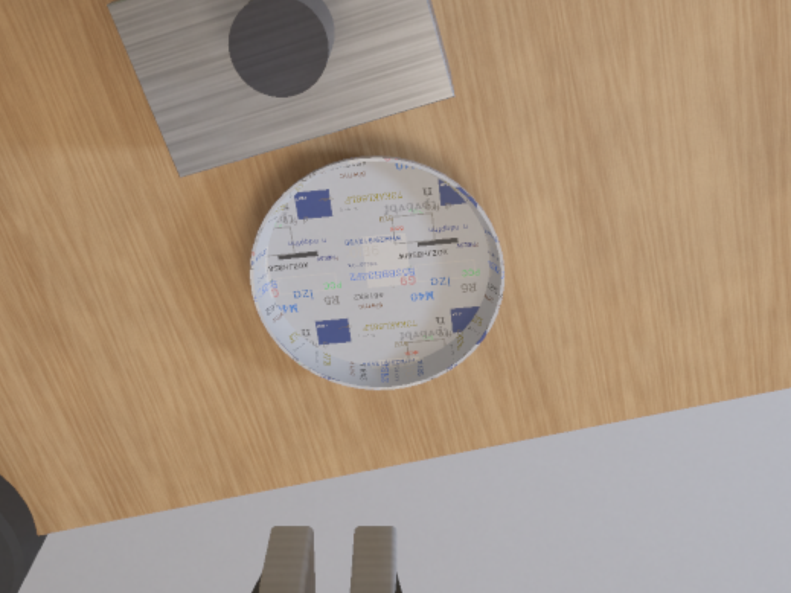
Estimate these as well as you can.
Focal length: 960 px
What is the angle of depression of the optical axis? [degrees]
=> 64°
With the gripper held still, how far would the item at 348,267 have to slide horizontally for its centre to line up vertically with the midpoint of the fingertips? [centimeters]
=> 3.9 cm
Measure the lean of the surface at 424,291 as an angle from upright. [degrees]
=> 90°
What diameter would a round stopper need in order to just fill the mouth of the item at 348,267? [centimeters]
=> 9.2 cm
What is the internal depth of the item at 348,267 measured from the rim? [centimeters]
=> 1.1 cm
